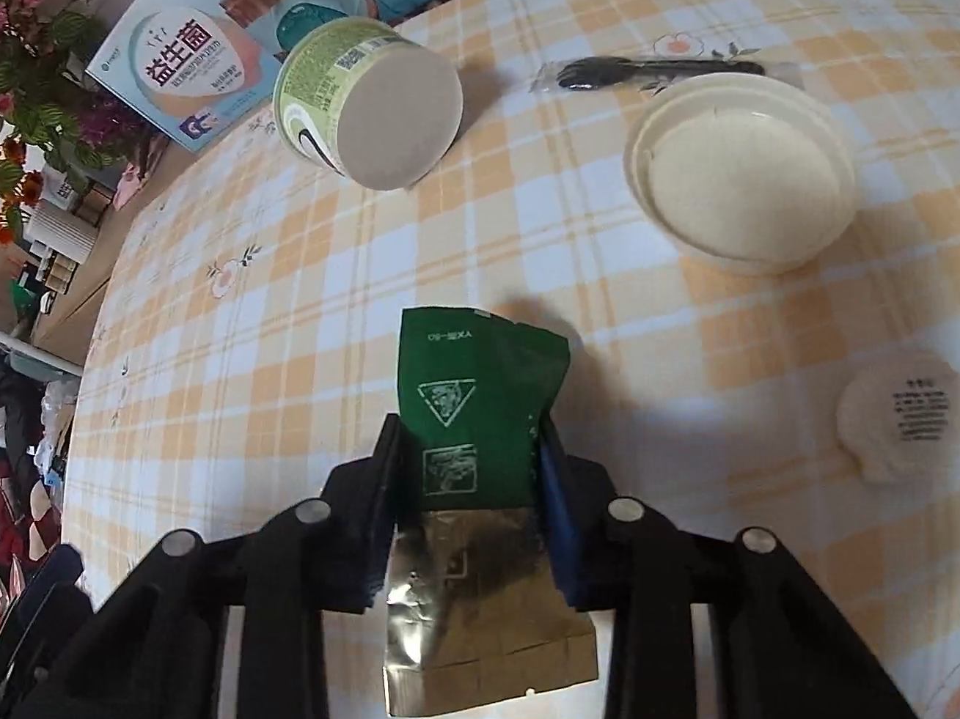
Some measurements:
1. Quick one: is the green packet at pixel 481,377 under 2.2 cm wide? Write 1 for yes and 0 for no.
0
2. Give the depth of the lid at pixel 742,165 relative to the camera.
The depth is 14.3 cm.
